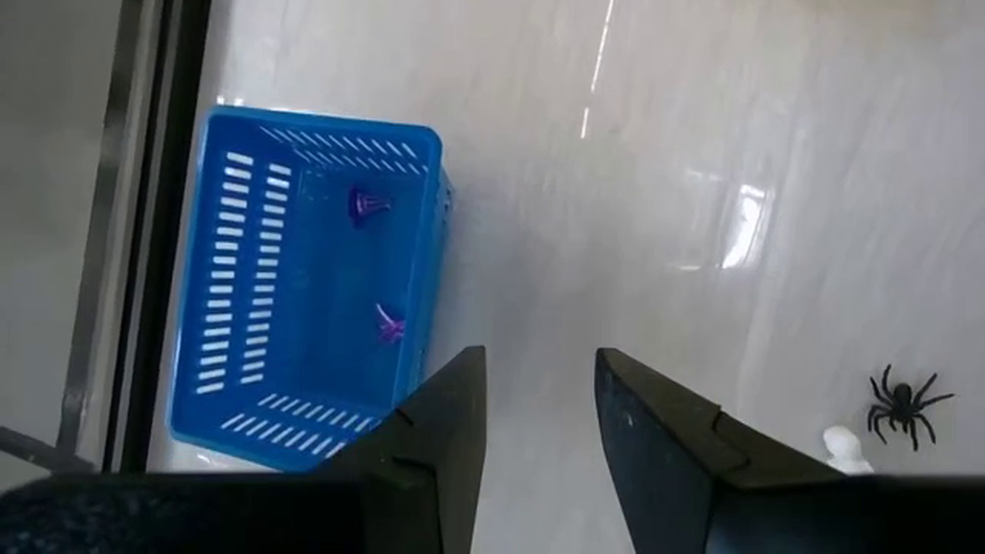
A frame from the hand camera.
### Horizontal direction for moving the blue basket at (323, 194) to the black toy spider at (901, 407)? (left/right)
right

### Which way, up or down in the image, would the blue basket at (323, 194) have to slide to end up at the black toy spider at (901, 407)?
down

